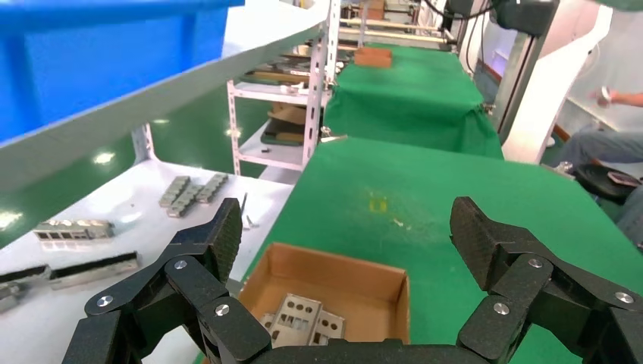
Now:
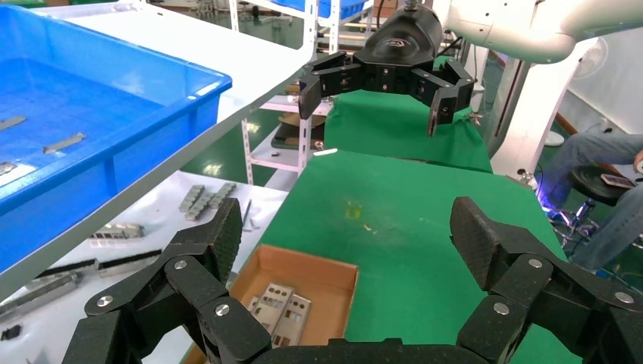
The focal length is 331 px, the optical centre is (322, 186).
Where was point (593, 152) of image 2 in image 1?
[597, 149]
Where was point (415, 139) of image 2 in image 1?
[422, 131]
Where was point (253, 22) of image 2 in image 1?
hidden
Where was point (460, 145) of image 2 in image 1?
[471, 138]
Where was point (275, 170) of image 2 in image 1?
[265, 167]
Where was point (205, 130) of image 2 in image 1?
[203, 64]
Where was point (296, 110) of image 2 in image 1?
[291, 99]
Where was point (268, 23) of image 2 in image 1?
hidden
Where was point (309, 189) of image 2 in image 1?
[321, 178]
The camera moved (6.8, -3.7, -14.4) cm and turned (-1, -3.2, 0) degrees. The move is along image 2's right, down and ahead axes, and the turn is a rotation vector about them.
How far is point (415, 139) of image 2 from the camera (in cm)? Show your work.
Same point in image 1: (422, 131)
Lens distortion: small
With the camera's turn undone = (422, 131) rotated by (1, 3.2, 0) degrees = (443, 124)
Shift in x = 443 - 415 = 28 px
Pixels from centre = 443 - 322 = 121 px
Depth = (focal length * move right - pixels from centre * move ahead) / shift = (331 * 6.8 - 121 * (-14.4)) / 28 = (2250.8 - (-1742.4)) / 28 = 3993.2 / 28 = 142.6 cm
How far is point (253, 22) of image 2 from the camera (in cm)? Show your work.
Same point in image 1: hidden, so can't triangulate
Depth ≈ 456.5 cm
